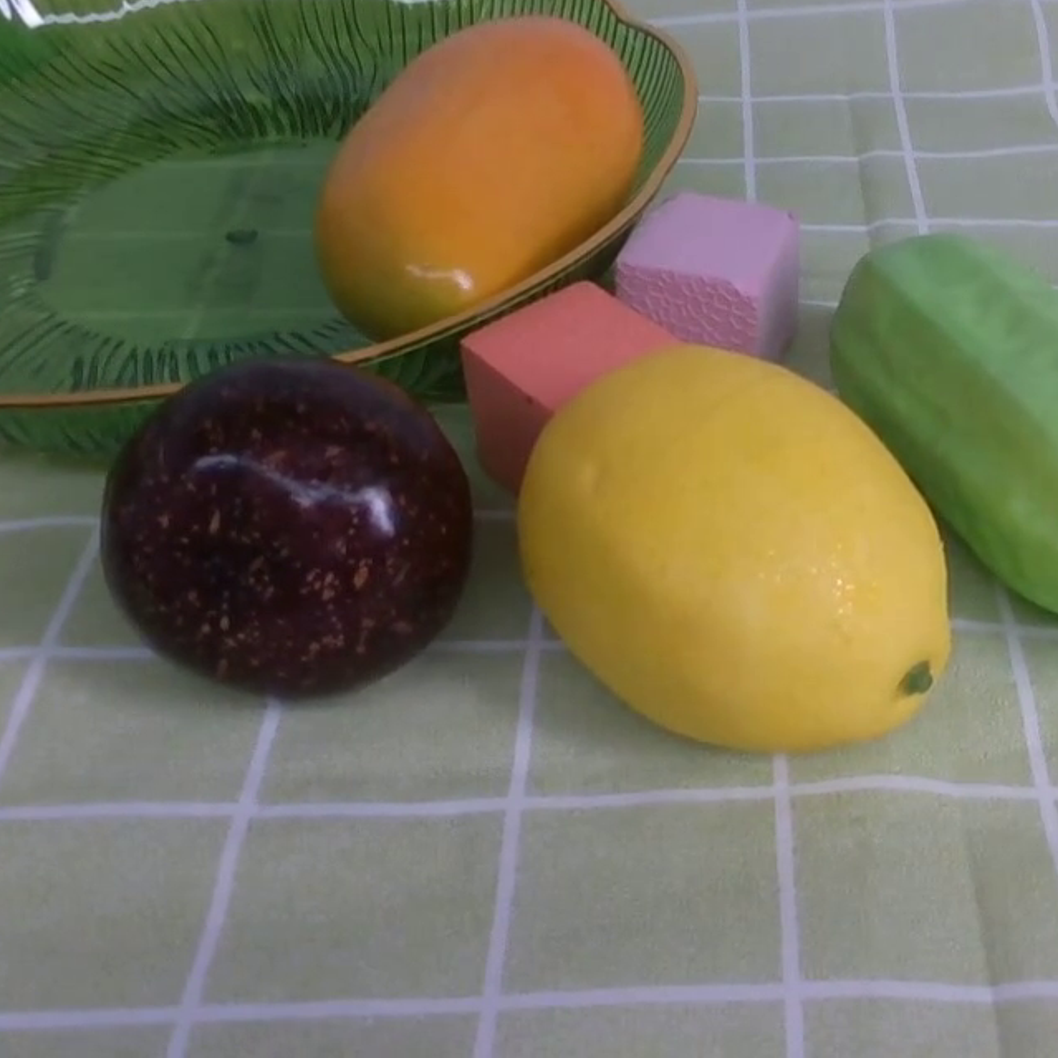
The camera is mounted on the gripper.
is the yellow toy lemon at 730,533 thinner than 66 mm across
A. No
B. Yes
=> A. No
